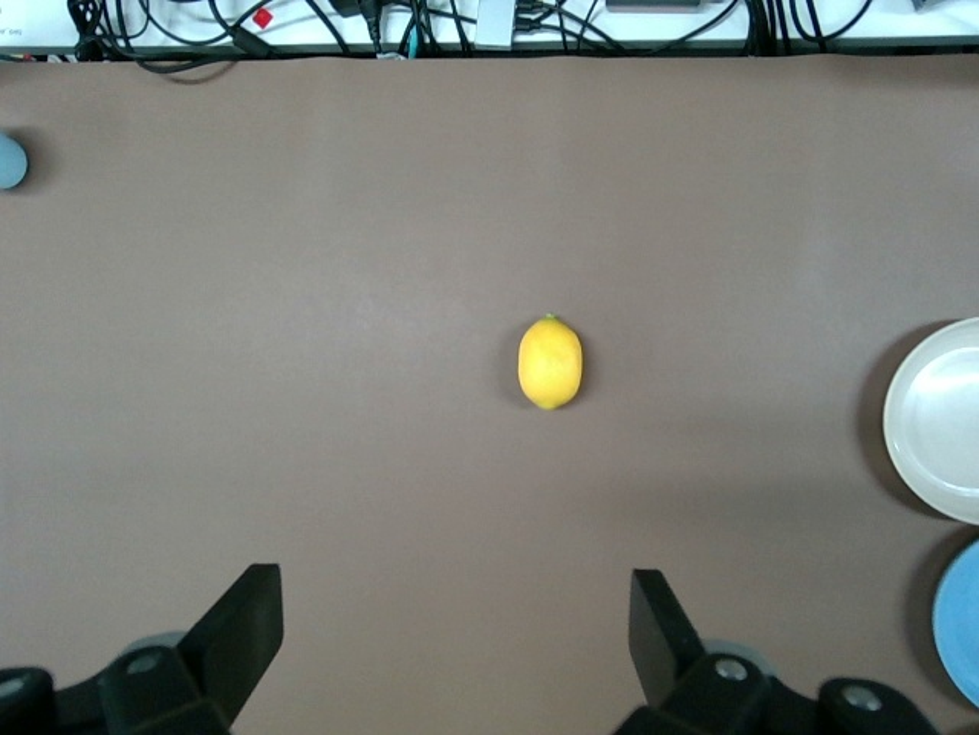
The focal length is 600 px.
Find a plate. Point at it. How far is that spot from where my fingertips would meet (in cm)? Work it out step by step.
Where the fingertips would meet: at (457, 598), depth ≈ 16.4 cm
Plate: at (933, 394), depth ≈ 56.8 cm
Forward = object depth - fingertip depth = 56.8 - 16.4 = 40.4 cm
Right of the fingertips ≈ 43.6 cm
Down from the fingertips ≈ -4.3 cm
Total distance = √(forward² + right² + down²) = √(40.4² + 43.6² + (-4.3)²) = 59.6 cm
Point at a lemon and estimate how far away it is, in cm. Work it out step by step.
Pixel: (548, 363)
Opposite edges: (550, 314), (550, 408)
Span in the image = 408 - 314 = 94 px
Physical span ≈ 9.1 cm
Distance from the camera = focal length · physical span / span in the image = 600 · 9.1 / 94 = 58.1 cm
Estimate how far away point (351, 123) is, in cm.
63.0
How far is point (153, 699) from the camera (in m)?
0.094
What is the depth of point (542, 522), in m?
0.614
